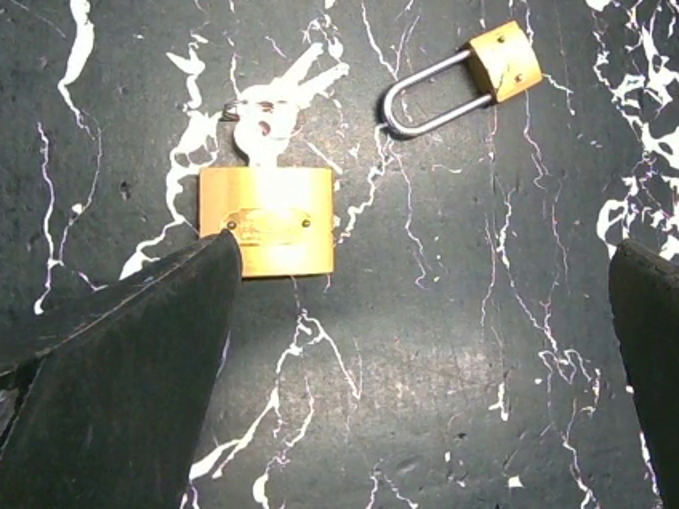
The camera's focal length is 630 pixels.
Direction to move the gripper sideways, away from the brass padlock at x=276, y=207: right.
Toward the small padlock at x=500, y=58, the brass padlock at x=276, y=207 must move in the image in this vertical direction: up.
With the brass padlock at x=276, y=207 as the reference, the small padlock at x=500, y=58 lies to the right in the picture.
